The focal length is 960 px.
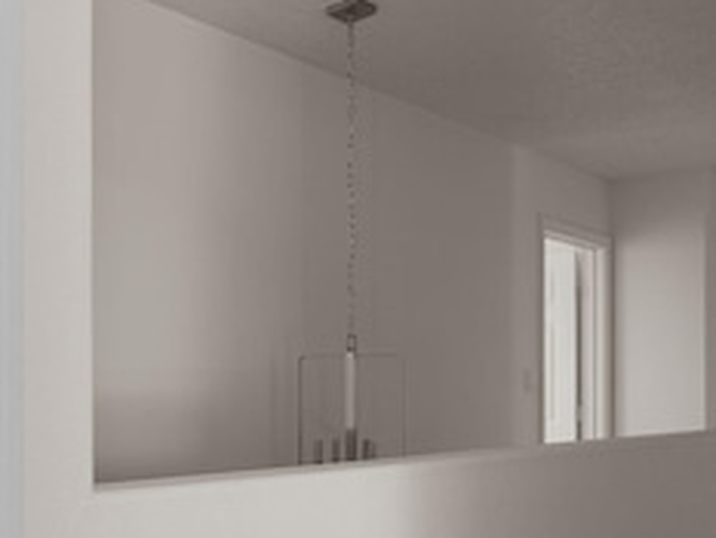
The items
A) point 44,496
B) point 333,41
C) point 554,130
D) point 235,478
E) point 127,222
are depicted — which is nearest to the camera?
point 44,496

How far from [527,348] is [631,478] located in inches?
88.2

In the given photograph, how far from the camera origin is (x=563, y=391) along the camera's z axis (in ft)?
20.1

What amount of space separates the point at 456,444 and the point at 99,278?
2.24 m

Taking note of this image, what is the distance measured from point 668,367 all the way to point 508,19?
10.1 ft

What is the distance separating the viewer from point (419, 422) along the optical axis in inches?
171

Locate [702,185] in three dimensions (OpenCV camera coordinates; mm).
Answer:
(1836, -432, 5943)

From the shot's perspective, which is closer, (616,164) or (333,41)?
(333,41)

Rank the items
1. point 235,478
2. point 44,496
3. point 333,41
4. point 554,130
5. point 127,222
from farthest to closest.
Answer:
point 554,130 → point 333,41 → point 127,222 → point 235,478 → point 44,496

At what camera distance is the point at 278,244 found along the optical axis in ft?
12.0

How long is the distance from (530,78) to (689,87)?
0.69 meters

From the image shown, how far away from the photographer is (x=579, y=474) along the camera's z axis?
273 centimetres

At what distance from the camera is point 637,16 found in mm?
3518

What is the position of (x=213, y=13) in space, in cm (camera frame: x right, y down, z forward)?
(-50, -86, 330)

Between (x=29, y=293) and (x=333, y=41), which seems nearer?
(x=29, y=293)

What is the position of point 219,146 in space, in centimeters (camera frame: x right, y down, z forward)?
(-50, -43, 344)

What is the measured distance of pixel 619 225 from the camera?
622 cm

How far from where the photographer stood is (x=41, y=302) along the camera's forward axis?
1.31m

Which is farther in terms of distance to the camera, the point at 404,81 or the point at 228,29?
the point at 404,81

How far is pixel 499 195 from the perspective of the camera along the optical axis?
201 inches

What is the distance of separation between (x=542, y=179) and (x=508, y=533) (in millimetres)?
3352

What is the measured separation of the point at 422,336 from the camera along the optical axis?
174 inches

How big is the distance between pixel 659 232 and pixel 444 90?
7.52 ft
